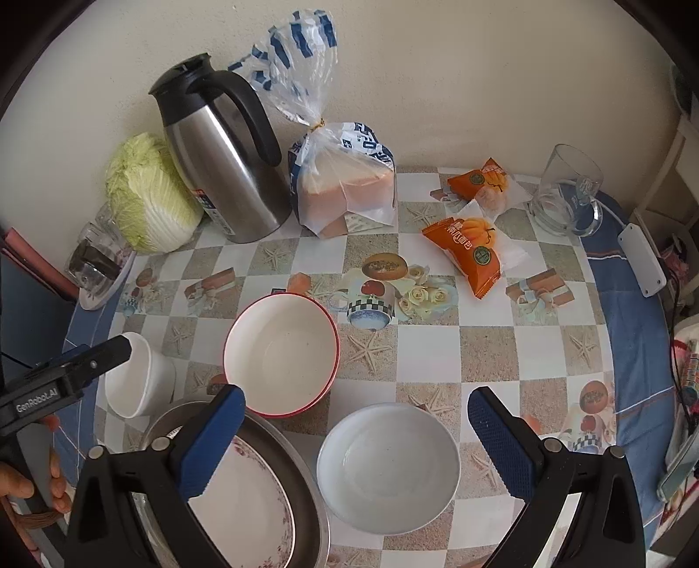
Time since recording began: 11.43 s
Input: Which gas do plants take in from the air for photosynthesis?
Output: Plants take in carbon dioxide for photosynthesis.
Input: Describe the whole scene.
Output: A table with a checked, picture-printed cover stands against a pale wall and holds bowls, a plate in a metal dish, a steel jug and several foods. The foods include a cabbage, a tied bag that looks like bread, and small orange packets. Black gripper parts with blue pads reach in from the bottom of the view.
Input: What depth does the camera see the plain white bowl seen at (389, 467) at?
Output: approx. 21.6 cm
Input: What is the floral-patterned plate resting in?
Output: The floral-patterned plate is resting in a round metal dish.
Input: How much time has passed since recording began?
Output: 11.43 seconds
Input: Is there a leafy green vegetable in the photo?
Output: Yes, there is a head of cabbage at the back left of the table.
